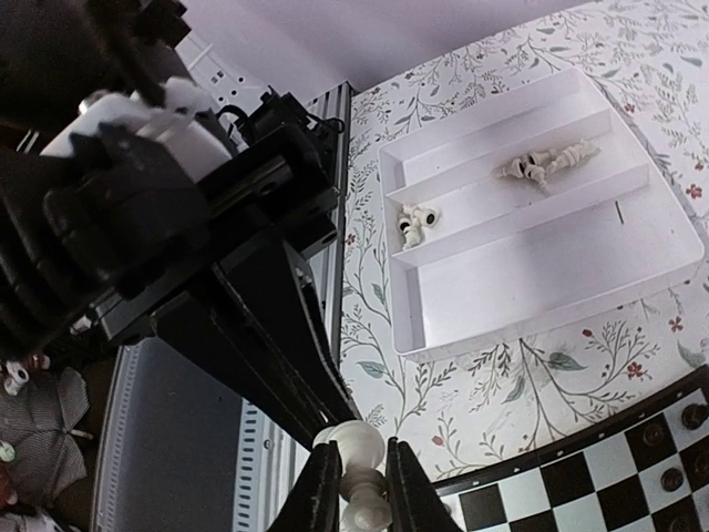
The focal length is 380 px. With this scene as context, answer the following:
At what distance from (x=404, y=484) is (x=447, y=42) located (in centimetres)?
69.4

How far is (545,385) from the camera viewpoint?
257 millimetres

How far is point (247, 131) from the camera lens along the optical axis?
1.467 feet

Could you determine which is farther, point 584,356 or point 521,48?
point 521,48

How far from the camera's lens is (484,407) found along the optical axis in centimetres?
27.6

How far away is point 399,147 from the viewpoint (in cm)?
44.6

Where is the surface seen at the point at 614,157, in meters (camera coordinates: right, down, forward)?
(0.253, -0.104, 0.302)

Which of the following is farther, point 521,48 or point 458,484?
point 521,48

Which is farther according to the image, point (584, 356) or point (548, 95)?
point (548, 95)

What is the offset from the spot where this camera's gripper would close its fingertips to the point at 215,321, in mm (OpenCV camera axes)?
(-44, -34, 16)

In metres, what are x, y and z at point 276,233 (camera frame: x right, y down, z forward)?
(-0.024, -0.009, 0.111)

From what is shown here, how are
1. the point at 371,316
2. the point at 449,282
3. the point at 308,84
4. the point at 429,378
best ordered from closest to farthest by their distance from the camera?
the point at 429,378 < the point at 449,282 < the point at 371,316 < the point at 308,84

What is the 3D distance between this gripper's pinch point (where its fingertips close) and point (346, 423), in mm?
18

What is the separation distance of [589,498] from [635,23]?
57.1 centimetres

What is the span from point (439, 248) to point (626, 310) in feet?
0.590

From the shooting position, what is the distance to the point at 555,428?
0.776 ft

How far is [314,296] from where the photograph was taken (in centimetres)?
12.3

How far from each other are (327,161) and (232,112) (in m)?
0.163

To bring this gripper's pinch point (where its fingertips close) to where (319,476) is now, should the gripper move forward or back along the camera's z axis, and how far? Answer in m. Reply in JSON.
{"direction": "back", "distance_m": 0.020}

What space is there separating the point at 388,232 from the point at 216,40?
518 millimetres

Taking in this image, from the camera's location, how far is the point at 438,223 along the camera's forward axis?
0.389 meters

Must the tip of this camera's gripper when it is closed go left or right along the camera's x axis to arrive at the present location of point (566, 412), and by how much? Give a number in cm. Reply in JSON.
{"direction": "right", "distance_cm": 15.6}

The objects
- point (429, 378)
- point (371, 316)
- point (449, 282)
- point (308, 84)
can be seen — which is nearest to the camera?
point (429, 378)

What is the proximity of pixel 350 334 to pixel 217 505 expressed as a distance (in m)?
0.266

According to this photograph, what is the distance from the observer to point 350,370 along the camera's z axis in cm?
36.3

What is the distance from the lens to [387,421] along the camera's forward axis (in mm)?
316

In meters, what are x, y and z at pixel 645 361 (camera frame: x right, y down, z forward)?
(0.215, 0.073, 0.218)
